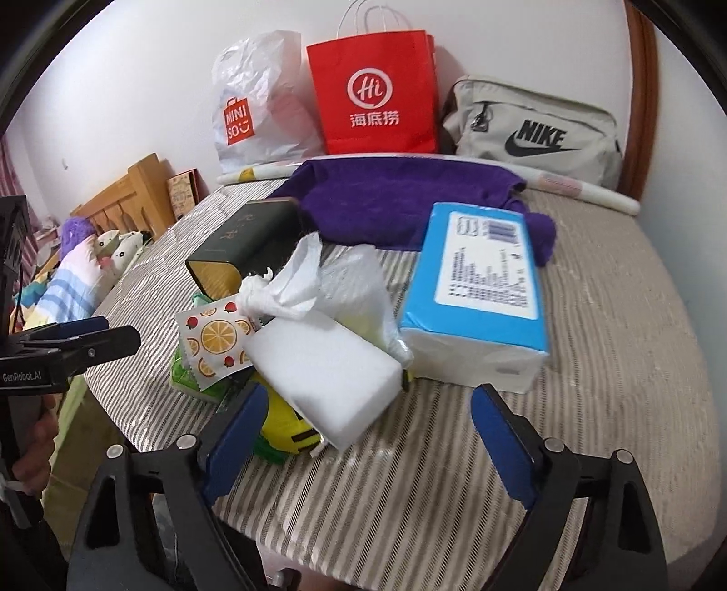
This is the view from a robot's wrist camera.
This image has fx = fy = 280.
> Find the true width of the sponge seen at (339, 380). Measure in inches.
Approximately 1.9 in.
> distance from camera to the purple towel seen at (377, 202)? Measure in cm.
Approximately 36.8 cm.
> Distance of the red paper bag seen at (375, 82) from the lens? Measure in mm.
Approximately 386 mm.
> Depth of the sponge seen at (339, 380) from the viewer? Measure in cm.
Approximately 13.2 cm.
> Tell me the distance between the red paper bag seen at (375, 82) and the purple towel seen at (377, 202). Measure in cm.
Approximately 26.4 cm.
